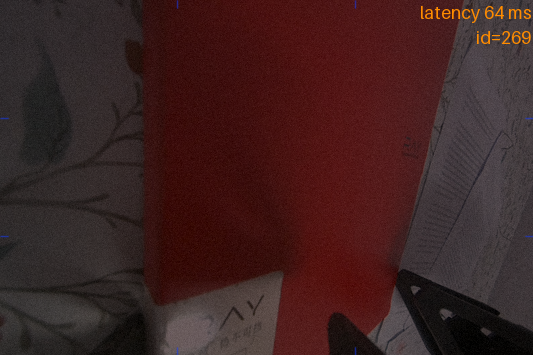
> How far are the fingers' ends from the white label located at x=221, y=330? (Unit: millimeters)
7 mm
